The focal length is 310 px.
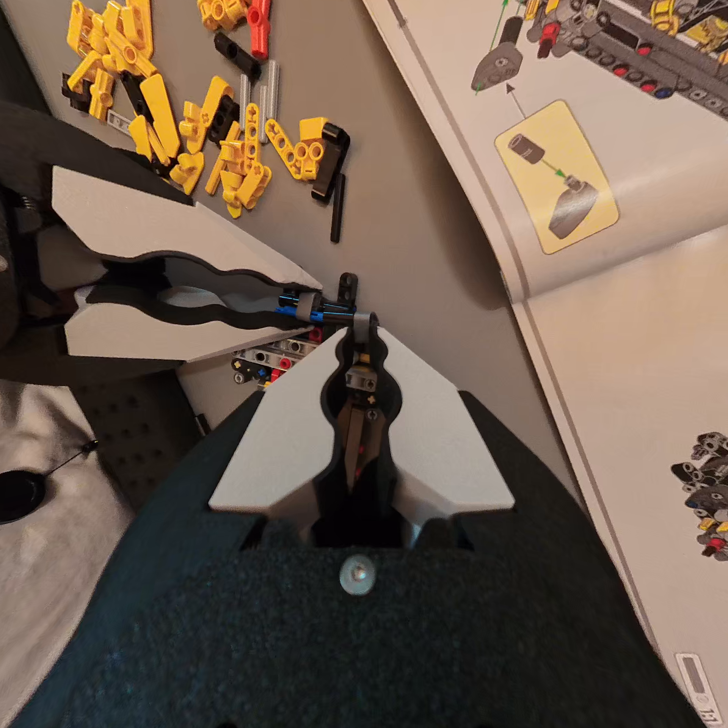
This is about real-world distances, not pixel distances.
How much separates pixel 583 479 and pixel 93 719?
0.185m

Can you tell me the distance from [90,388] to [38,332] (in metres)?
0.150

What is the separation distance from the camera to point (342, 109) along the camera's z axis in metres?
0.145

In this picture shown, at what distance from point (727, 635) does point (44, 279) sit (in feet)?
1.152

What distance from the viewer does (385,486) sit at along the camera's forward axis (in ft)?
0.243

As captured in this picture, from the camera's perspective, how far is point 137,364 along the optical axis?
132mm

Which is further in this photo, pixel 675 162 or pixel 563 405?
pixel 563 405

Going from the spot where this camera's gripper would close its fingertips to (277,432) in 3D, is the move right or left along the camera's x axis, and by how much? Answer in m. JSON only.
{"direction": "left", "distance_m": 0.022}

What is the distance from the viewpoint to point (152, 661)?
4.1 cm

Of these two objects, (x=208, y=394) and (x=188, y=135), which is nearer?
(x=188, y=135)

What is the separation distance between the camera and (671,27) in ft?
0.309

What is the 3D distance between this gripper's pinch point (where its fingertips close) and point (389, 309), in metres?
0.023

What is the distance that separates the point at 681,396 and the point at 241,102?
0.808 feet

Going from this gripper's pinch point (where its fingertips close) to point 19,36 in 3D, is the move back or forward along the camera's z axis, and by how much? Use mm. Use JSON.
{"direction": "forward", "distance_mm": 37}

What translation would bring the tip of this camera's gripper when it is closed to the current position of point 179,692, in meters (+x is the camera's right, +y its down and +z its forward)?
(-0.023, 0.057, -0.114)

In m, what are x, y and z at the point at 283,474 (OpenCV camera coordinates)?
(-0.018, 0.025, 0.070)

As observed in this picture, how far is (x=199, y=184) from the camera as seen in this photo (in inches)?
7.07

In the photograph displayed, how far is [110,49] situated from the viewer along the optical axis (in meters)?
0.168

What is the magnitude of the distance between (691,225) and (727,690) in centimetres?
23.6

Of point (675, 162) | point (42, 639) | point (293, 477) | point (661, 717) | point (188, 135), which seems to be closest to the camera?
point (661, 717)

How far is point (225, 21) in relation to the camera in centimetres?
14.5

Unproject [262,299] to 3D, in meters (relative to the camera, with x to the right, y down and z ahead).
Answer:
(-0.061, -0.039, 0.185)

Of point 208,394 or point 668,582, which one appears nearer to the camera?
point 668,582

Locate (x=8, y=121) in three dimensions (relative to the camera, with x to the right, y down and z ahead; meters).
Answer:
(-0.106, -0.072, 0.091)

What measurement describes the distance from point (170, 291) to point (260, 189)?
7.3 cm

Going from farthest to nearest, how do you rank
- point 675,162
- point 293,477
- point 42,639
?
point 42,639
point 675,162
point 293,477

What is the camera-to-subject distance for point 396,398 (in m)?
0.095
